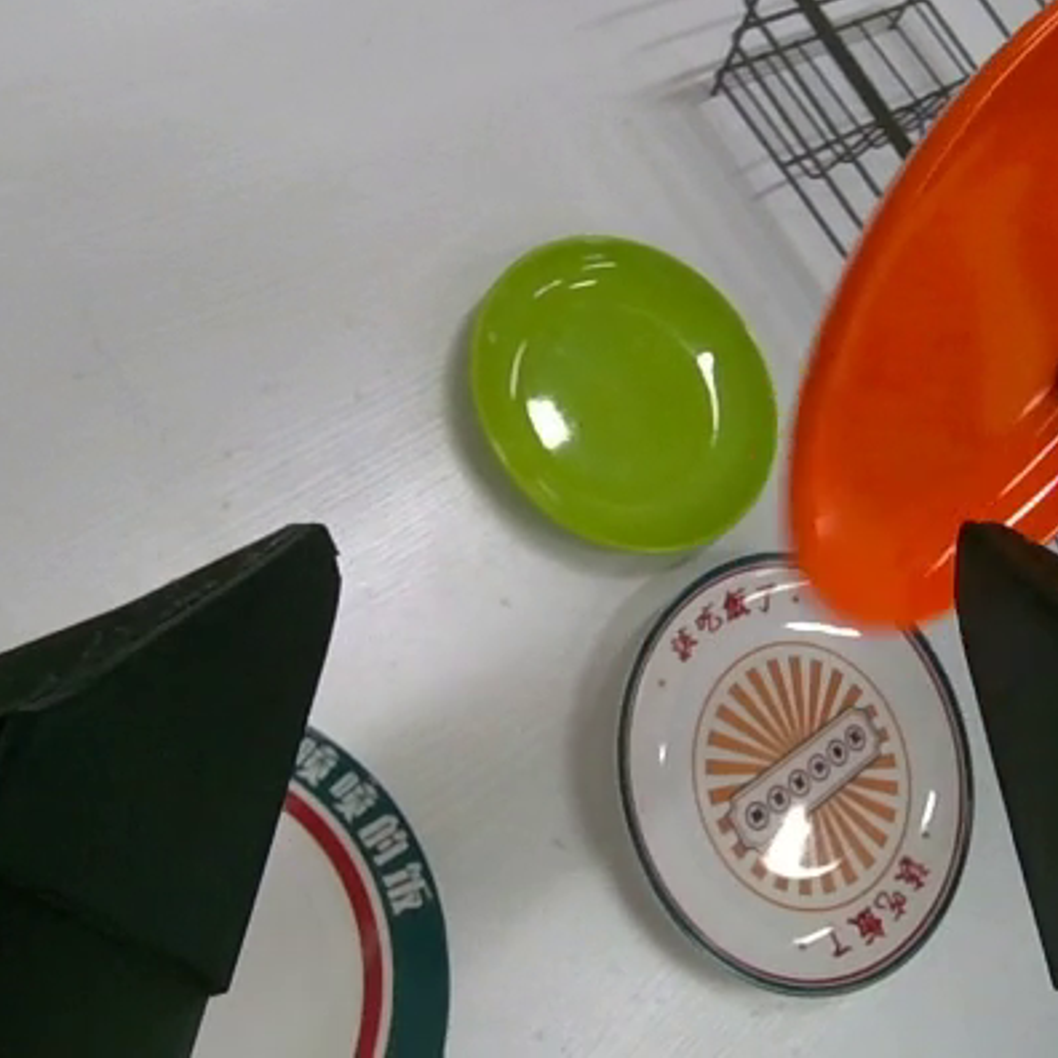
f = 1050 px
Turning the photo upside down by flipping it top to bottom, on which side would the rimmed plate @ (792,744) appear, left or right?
right

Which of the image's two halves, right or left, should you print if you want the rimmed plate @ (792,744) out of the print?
left

